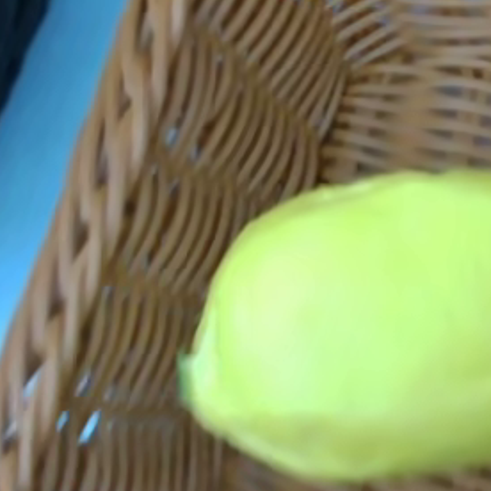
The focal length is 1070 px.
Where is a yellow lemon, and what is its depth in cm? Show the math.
Position in the image: (404, 322)
Edge pixels: (388, 176), (423, 472)
Size in the image = √((423 − 388)² + (472 − 176)²) = 298 px
Physical size ≈ 5.4 cm
Depth = focal length × physical size ÷ size in the image = 1070 × 5.4 ÷ 298 = 19.4 cm
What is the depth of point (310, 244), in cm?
19.0
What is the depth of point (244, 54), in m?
0.212
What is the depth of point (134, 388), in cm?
21.0
